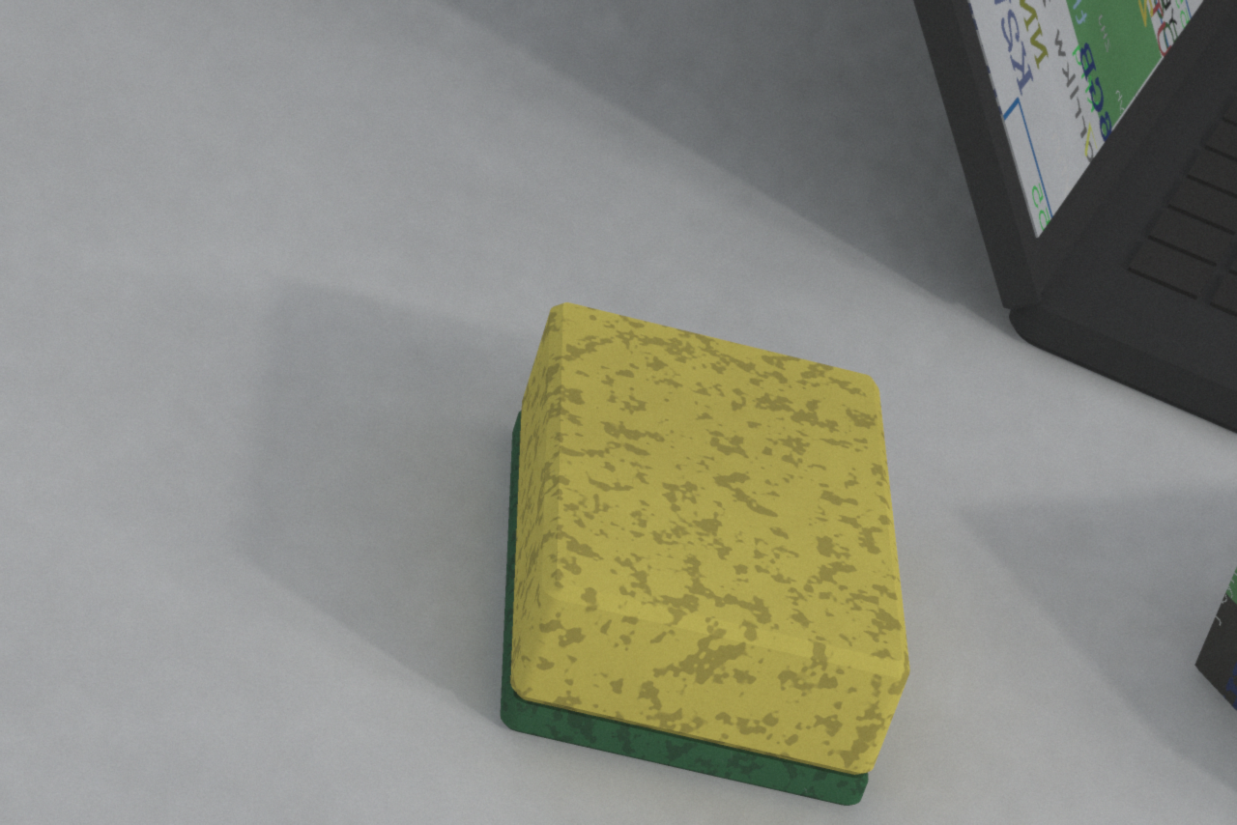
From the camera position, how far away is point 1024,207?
0.84 m

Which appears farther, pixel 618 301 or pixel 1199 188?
pixel 1199 188

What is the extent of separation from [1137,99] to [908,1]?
8.2 cm

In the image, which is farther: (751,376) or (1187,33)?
(1187,33)

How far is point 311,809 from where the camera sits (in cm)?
64.2

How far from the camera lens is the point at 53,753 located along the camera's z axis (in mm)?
636

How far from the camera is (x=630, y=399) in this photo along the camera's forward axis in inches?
28.26

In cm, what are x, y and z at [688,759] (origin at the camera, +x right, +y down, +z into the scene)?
(1.2, 5.9, 67.7)

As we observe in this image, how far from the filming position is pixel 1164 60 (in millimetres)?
942

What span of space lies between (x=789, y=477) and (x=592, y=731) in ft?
0.21

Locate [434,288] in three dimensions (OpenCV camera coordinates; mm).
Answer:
(-37, -25, 795)

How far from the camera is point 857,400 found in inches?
29.15

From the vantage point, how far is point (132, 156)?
2.647 feet

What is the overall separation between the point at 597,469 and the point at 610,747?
0.05 m

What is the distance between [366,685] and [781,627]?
7.1cm

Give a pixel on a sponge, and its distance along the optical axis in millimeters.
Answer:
(702, 557), 679 millimeters

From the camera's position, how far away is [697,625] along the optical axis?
664 mm

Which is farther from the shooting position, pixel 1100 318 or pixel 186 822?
pixel 1100 318
